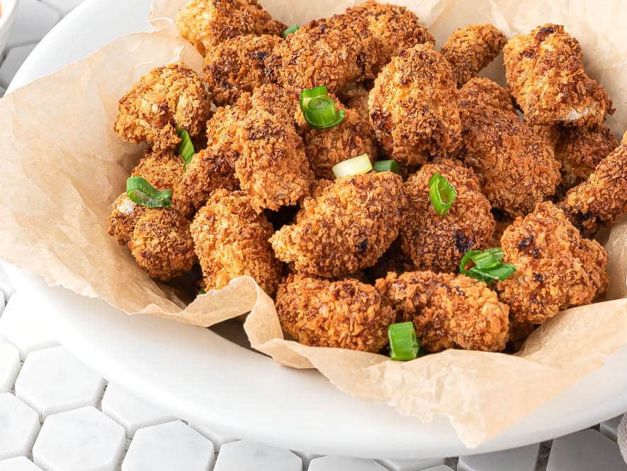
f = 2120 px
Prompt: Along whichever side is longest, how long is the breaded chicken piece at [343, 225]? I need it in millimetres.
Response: I'd guess 39 millimetres.

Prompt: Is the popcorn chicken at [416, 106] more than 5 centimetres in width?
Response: no

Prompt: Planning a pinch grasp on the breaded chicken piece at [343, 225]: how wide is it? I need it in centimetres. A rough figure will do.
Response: I'd say 3 centimetres.

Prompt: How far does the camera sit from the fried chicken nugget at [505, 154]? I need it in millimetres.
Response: Its depth is about 636 millimetres.

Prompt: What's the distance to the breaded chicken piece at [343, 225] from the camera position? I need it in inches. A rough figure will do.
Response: Somewhere near 23 inches.

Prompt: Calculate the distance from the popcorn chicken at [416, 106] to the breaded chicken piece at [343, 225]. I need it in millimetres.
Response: Straight line: 50 millimetres.

